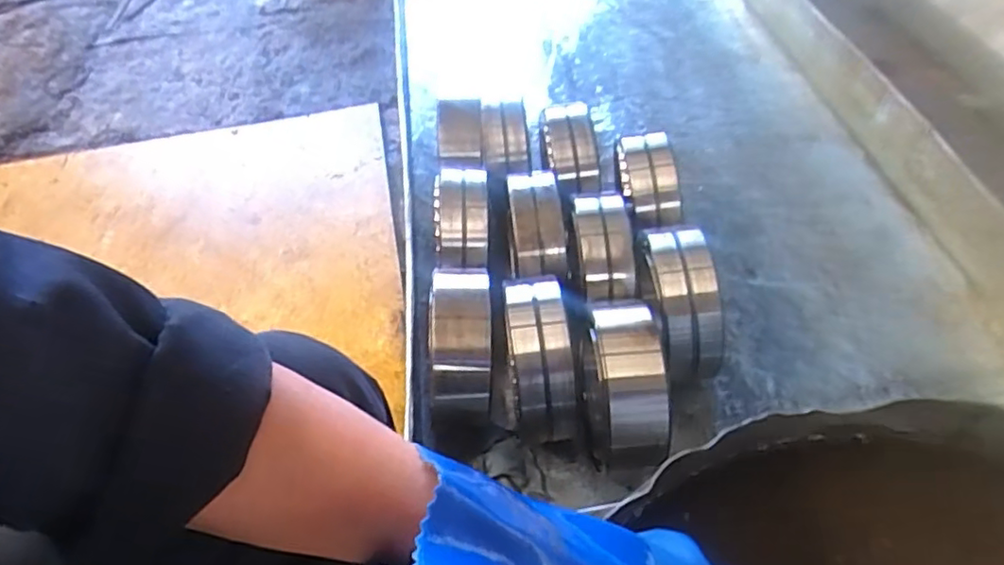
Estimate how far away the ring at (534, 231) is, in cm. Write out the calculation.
Endpoints: (536, 170), (542, 275)
Real size ≈ 12.8 cm
Apparent size = sqrt((542 - 536)^2 + (275 - 170)^2) = 105 px
Focal length ≈ 620 px
Depth = focal length * real size / apparent size = 620 * 12.8 / 105 = 75.6 cm
